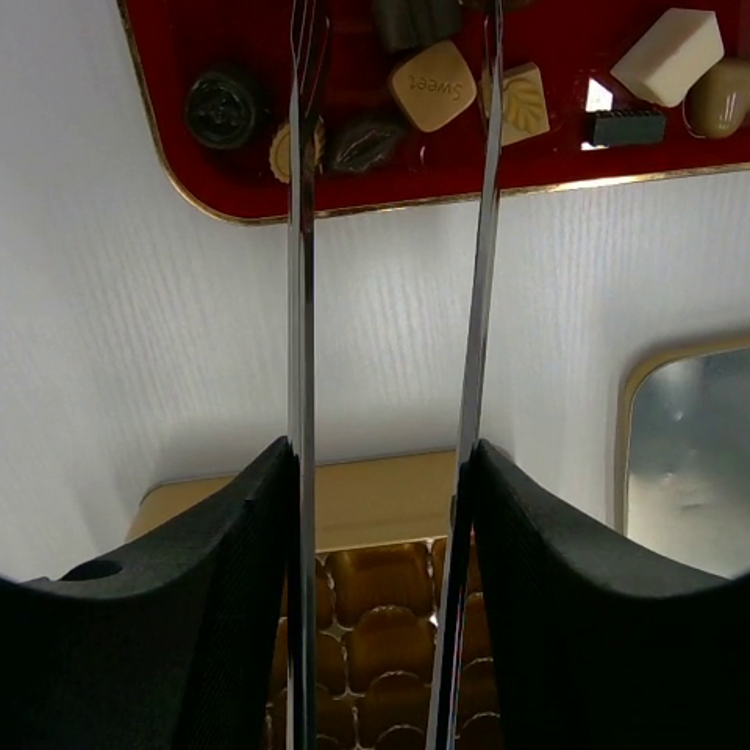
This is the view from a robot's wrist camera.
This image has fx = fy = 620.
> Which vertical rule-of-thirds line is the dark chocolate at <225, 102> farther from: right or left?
right
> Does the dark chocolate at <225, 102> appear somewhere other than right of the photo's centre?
yes
